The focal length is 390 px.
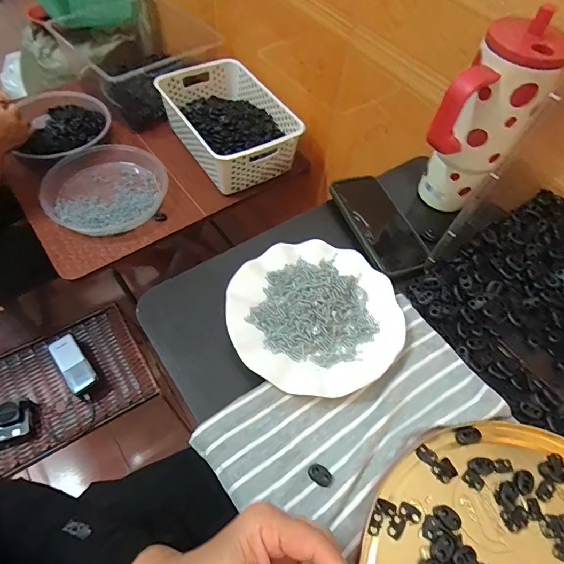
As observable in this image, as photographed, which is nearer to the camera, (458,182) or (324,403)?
(324,403)

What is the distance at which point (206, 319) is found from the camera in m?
0.48

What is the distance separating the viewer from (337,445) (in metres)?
0.36

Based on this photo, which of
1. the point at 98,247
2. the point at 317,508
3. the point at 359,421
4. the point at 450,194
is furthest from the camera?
the point at 98,247

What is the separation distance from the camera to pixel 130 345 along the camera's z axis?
33.52 inches

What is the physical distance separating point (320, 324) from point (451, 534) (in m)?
0.22

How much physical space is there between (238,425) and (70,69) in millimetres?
1335

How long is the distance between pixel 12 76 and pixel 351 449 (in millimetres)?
1838

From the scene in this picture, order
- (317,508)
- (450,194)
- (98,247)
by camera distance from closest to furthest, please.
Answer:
(317,508)
(450,194)
(98,247)

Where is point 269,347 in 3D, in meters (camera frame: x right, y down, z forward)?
(-0.013, 0.068, 0.400)

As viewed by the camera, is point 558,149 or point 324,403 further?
point 558,149

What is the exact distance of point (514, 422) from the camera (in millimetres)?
383

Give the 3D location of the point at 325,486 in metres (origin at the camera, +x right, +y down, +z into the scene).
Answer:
(0.038, 0.181, 0.343)

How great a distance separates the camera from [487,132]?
1.414 ft

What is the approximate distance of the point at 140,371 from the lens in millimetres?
822

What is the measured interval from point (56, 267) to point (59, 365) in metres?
0.21

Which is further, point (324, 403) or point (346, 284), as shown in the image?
point (346, 284)

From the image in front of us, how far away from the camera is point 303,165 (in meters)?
0.93

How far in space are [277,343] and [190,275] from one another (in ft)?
0.44

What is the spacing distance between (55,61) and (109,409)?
1.05m

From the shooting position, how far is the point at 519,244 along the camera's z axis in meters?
0.45

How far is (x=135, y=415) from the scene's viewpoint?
3.266 feet

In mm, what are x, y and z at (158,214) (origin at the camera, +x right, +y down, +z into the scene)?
(-247, -135, 774)
